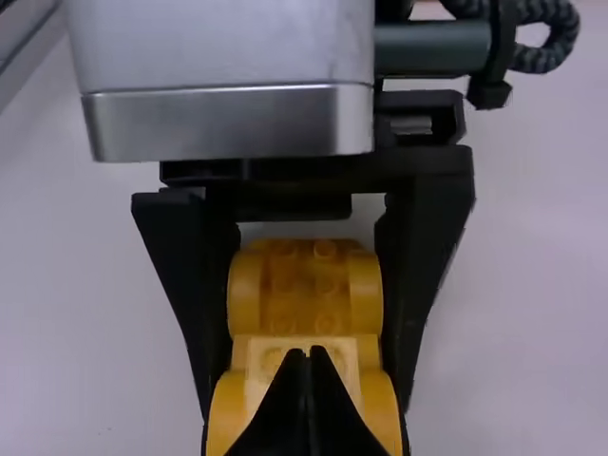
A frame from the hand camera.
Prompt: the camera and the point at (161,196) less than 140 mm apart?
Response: yes

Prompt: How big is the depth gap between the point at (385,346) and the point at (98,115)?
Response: The point at (385,346) sits 72 mm further back.

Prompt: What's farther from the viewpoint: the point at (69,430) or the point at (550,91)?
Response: The point at (550,91) is deeper.

